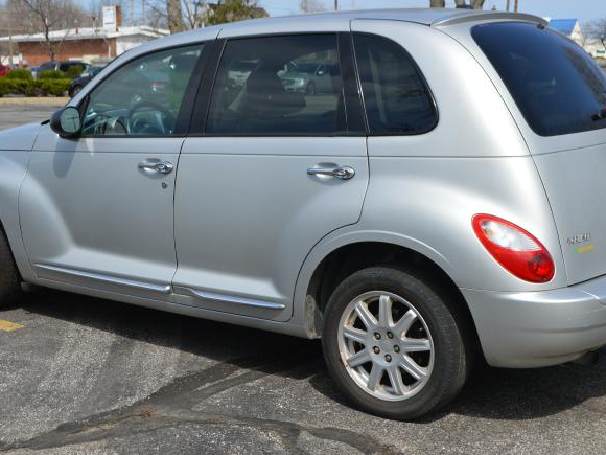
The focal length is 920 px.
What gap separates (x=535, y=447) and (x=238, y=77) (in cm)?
232

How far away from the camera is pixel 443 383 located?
12.9 ft

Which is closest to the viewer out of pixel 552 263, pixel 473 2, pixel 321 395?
pixel 552 263

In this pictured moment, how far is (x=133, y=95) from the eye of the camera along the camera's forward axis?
5201 millimetres

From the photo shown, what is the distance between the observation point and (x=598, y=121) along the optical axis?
4264 mm

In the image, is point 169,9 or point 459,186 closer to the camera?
point 459,186

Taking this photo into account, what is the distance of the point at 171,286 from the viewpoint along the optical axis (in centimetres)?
487

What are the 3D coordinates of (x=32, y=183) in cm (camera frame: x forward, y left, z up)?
(551, 161, 26)

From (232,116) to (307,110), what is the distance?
48 cm

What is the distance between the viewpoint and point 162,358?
5.08m

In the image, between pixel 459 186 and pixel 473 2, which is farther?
pixel 473 2

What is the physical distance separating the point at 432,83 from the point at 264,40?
1.07 metres

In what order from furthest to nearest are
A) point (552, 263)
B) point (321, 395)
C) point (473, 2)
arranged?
point (473, 2) → point (321, 395) → point (552, 263)

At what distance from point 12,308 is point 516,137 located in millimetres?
3696

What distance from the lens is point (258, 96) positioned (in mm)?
4613

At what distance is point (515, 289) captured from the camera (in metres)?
3.72

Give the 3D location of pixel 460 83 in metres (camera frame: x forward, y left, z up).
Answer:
(3.97, -0.68, 0.63)

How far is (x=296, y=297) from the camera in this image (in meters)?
4.40

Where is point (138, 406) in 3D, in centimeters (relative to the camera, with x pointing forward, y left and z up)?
(436, 78, -85)

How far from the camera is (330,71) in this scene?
4.36 metres

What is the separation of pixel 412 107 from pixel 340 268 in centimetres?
84

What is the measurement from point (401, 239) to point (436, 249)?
0.55ft

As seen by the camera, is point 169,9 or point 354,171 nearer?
point 354,171
